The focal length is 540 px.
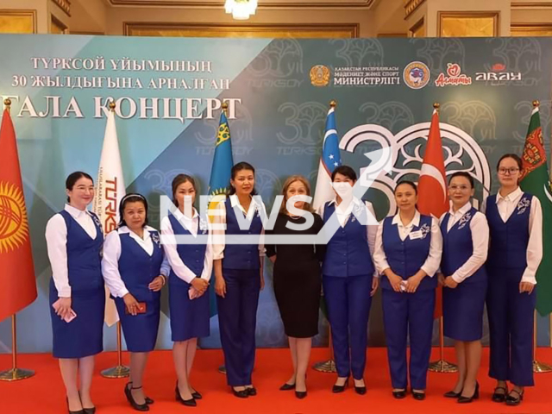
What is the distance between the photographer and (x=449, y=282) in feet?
11.1

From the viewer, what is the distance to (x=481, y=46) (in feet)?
15.1

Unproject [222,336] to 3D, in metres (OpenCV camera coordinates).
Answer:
(-0.35, 0.84, 3.52)

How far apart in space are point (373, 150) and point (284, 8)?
3.94 metres

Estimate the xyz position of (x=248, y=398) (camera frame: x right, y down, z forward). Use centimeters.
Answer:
(-18, 125, 351)

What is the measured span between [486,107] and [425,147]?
0.65m

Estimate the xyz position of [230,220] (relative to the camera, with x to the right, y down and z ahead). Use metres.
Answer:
(-0.29, 0.09, 3.49)

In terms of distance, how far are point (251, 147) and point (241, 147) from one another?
89 mm

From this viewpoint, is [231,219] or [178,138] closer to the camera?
[231,219]

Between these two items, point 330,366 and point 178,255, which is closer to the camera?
point 178,255

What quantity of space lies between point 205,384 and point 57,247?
58.2 inches

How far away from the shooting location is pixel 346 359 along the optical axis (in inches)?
142

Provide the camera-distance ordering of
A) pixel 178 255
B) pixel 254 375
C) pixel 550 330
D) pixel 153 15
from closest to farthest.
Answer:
pixel 178 255 < pixel 254 375 < pixel 550 330 < pixel 153 15

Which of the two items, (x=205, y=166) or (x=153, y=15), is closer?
(x=205, y=166)

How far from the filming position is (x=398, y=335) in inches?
136

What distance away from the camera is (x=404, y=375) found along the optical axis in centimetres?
351

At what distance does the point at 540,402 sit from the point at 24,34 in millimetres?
4687

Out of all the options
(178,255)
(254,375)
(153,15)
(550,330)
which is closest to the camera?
(178,255)

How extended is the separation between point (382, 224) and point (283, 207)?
2.15ft

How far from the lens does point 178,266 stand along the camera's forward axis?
3330mm

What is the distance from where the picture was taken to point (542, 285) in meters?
4.23

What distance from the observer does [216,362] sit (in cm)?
433

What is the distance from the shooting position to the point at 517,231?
3.34m
